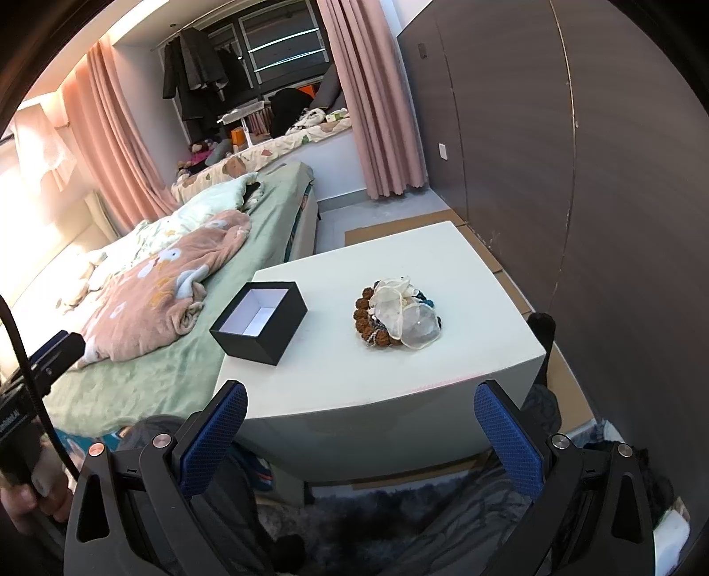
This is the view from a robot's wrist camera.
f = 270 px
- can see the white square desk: Yes.
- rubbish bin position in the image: Not in frame.
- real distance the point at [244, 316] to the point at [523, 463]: 44 cm.
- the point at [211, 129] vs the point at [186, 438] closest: The point at [186, 438].
